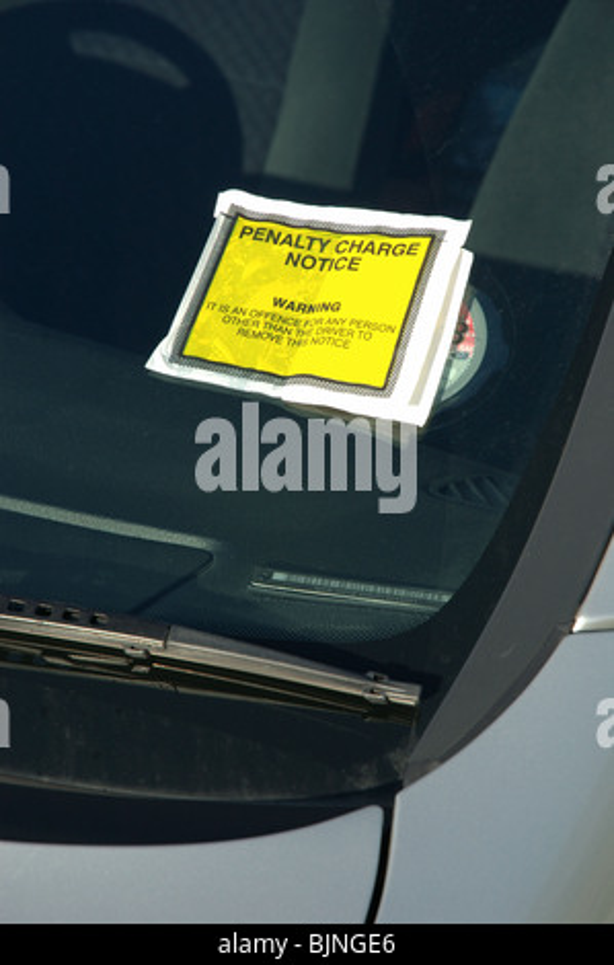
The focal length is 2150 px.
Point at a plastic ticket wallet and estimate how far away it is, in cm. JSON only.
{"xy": [321, 306], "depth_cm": 117.5}
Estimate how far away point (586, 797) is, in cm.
101.7
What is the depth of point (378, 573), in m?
1.094
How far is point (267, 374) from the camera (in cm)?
115.6
